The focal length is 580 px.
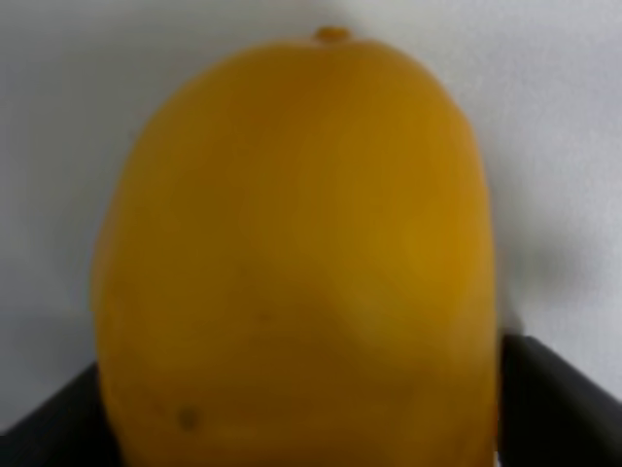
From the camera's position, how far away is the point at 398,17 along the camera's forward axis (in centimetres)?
11.2

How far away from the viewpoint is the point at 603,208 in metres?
0.117

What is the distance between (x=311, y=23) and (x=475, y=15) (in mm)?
31

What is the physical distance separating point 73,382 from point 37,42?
0.224 ft

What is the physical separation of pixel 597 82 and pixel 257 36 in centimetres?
6.5

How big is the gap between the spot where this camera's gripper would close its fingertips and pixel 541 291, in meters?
0.048

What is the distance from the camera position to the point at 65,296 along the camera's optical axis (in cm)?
13.5

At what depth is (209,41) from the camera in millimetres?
115

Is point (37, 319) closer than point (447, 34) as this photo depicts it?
No

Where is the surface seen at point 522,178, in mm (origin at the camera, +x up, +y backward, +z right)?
(12, -117, 42)

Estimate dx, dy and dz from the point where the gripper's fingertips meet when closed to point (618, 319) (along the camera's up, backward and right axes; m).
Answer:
(0.014, -0.003, 0.060)

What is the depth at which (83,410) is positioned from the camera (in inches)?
3.78

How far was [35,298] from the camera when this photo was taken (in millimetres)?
135

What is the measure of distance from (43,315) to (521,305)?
0.351 feet

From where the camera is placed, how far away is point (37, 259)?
0.133 m

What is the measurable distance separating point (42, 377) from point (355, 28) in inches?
4.22

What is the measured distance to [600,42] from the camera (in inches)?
4.34

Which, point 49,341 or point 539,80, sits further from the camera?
point 49,341

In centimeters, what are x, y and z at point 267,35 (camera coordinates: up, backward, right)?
(3.9, -11.5, -0.8)

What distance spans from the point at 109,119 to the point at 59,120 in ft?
0.035

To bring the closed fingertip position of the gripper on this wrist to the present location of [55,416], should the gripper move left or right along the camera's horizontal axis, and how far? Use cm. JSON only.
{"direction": "left", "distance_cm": 4.2}

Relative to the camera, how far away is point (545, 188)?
117 mm

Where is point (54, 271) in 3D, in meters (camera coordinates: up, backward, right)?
(-0.008, -0.133, -0.057)
